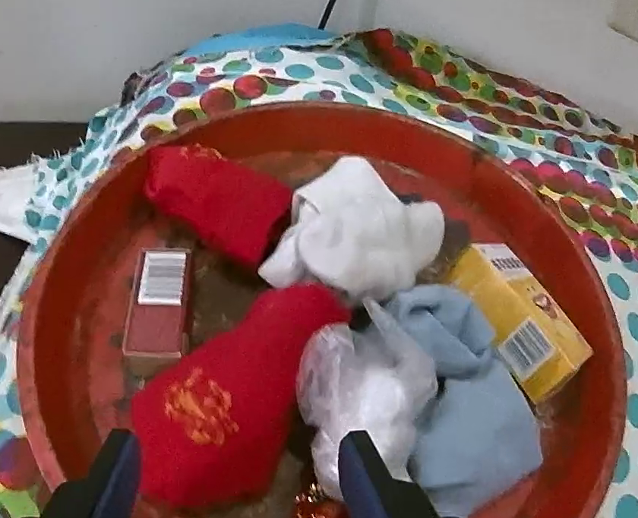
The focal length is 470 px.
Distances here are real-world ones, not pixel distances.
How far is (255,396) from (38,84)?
1.959 feet

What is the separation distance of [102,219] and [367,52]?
0.30m

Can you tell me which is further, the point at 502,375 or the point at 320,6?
the point at 320,6

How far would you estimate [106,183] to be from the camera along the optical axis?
0.25 m

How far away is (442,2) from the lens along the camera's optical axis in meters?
0.41

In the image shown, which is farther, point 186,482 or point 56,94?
point 56,94

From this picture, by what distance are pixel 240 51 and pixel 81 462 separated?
0.35m

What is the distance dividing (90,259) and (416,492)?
0.751 ft

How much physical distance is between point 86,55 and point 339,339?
0.53 m

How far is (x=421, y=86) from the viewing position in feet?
1.40

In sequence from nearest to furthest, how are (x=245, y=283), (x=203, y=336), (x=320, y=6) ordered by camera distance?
(x=203, y=336) < (x=245, y=283) < (x=320, y=6)

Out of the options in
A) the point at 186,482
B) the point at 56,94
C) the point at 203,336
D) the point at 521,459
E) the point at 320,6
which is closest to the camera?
the point at 186,482

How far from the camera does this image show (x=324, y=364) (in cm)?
16.7

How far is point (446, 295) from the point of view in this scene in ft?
0.67

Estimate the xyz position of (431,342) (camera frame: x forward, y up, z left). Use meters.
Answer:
(0.195, -0.035, -0.049)

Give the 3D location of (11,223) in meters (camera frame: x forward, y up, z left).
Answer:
(0.438, 0.048, 0.339)

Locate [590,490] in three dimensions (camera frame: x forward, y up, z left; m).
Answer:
(0.175, -0.102, -0.135)

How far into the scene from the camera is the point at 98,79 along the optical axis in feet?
1.74

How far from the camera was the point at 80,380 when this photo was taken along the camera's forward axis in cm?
21.3

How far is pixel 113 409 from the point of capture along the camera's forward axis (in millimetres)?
207

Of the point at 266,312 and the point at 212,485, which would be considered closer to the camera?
the point at 212,485

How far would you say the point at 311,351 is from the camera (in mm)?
168

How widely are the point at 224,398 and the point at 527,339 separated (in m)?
0.15
